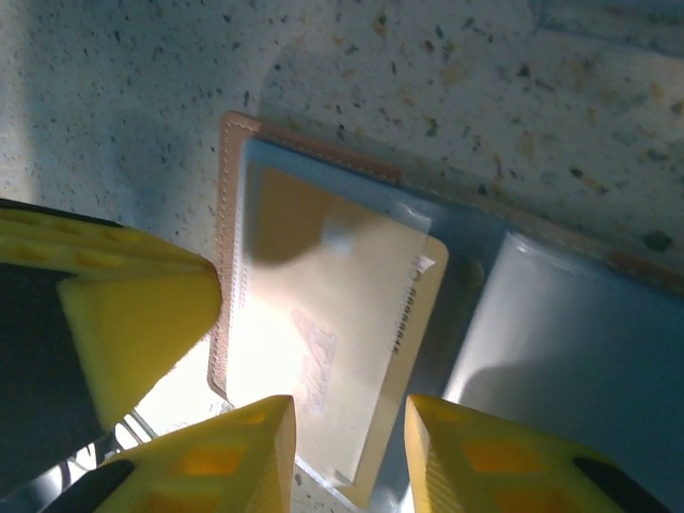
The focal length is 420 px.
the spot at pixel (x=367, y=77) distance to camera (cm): 9.4
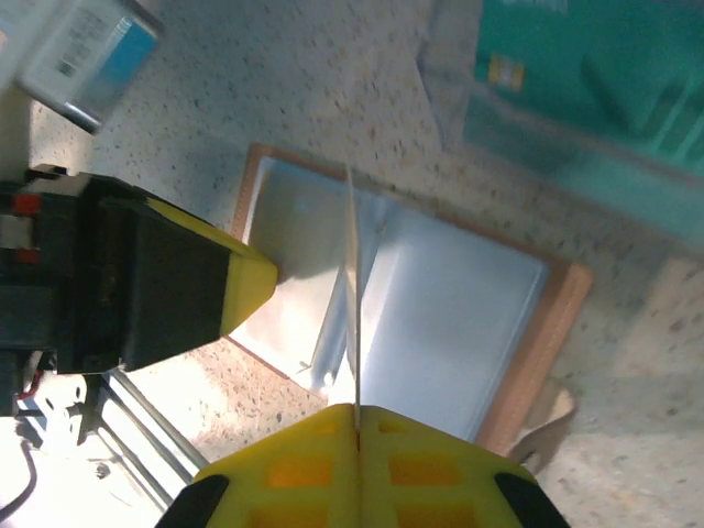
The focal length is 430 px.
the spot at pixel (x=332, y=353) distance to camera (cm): 19.8
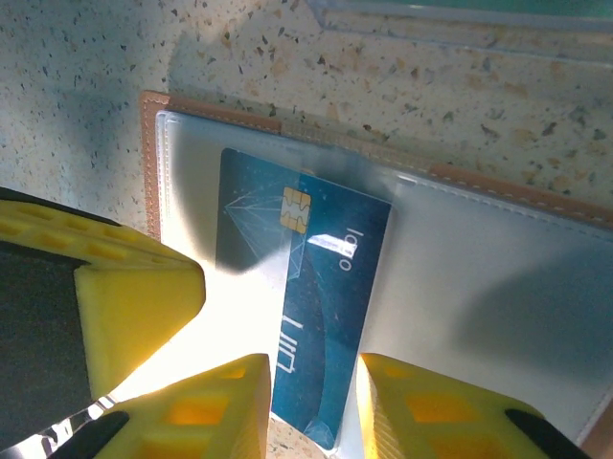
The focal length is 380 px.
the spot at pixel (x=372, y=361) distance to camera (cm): 8.2
